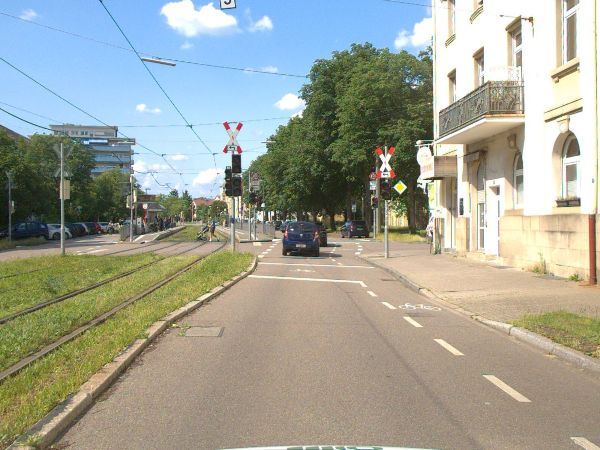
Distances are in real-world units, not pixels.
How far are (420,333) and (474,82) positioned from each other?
16.4 meters

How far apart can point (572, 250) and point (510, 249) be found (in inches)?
148

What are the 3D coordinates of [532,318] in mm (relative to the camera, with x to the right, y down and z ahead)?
(3472, 1338, 9041)

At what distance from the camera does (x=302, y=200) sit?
241ft

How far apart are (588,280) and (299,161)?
45050 millimetres

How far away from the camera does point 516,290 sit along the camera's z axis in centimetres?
1305

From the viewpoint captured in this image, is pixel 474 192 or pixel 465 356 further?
pixel 474 192

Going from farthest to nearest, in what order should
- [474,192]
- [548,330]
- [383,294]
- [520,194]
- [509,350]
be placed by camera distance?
[474,192] → [520,194] → [383,294] → [548,330] → [509,350]

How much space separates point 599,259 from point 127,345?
440 inches

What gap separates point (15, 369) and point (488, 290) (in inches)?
407

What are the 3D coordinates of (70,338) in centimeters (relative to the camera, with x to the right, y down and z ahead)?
(-279, 132, 738)

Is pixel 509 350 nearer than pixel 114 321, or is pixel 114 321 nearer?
pixel 509 350

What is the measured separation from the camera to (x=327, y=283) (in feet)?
50.0

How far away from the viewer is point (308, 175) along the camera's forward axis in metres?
64.8

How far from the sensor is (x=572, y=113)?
15.3 metres

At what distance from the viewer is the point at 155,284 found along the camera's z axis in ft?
47.3

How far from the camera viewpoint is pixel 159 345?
7.24m

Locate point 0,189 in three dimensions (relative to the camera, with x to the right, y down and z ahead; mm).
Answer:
(-21149, -2395, 42845)

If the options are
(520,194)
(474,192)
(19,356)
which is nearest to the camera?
(19,356)

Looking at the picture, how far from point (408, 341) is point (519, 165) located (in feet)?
42.4

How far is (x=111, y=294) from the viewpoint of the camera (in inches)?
476

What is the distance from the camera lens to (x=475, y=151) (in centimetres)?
2192

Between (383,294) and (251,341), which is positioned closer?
(251,341)
